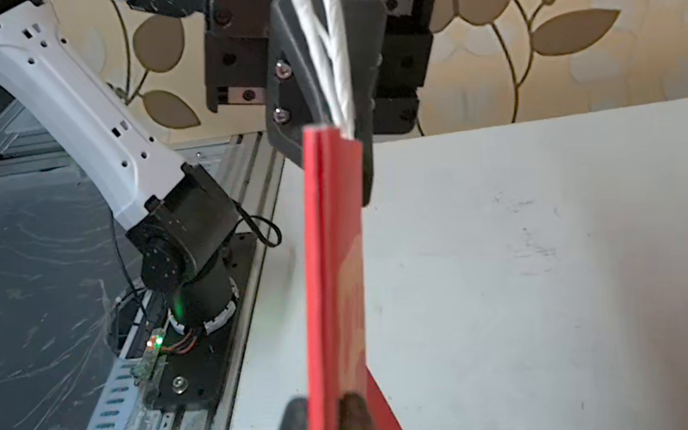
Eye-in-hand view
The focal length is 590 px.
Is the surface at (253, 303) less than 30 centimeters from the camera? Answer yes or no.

No.

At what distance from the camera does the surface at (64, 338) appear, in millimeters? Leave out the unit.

641

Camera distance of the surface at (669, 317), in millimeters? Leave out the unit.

519

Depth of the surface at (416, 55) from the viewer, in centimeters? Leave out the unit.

27.3

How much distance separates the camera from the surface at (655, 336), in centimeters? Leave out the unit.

51.2

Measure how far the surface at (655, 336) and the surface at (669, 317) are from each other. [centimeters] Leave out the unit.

2.2

